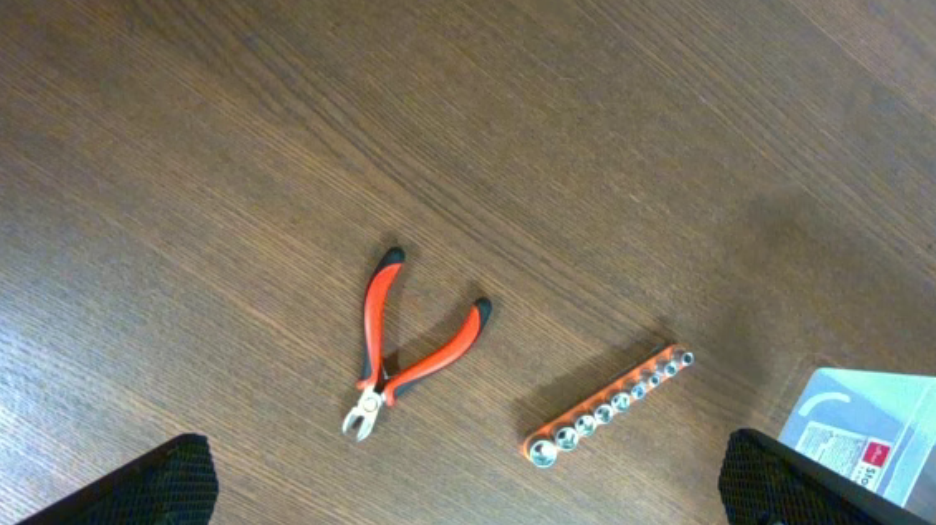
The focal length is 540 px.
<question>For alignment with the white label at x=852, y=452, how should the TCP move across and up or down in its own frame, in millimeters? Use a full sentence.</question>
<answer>The alignment correction needed for the white label at x=852, y=452 in the gripper frame is 214 mm to the right and 151 mm down.</answer>
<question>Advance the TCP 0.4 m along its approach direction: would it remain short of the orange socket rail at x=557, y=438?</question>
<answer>no</answer>
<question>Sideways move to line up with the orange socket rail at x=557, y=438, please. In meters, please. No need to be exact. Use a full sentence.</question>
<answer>The side-to-side move that centers the gripper on the orange socket rail at x=557, y=438 is 0.05 m to the right.</answer>
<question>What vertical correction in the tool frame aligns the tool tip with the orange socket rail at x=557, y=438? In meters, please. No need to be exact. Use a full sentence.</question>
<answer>In the tool frame, the vertical correction needed to align with the orange socket rail at x=557, y=438 is 0.16 m down.</answer>
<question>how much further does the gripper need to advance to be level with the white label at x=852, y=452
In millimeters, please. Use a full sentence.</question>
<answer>The forward offset of the white label at x=852, y=452 from the gripper's fingertips along the approach axis is 154 mm.</answer>
